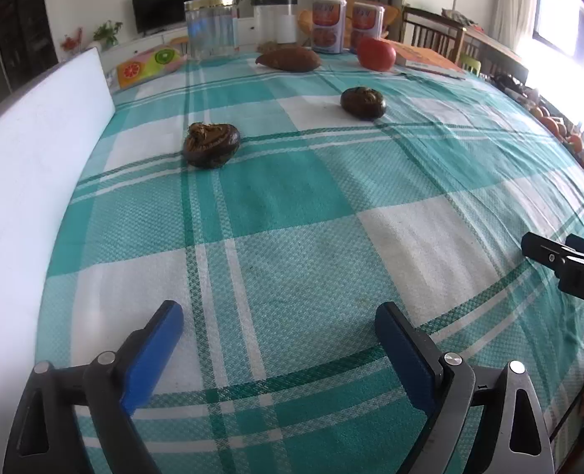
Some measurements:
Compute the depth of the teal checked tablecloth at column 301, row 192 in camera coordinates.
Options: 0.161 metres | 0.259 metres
0.161 metres
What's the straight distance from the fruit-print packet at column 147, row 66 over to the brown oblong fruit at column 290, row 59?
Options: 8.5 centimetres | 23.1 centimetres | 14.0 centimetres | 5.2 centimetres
23.1 centimetres
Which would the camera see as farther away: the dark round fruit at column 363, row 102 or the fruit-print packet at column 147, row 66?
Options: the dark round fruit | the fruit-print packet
the fruit-print packet
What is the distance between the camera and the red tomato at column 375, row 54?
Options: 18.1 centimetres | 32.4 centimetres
32.4 centimetres
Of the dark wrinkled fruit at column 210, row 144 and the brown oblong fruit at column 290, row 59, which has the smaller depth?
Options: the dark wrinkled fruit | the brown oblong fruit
the dark wrinkled fruit
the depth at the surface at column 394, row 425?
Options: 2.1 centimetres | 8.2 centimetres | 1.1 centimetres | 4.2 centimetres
8.2 centimetres
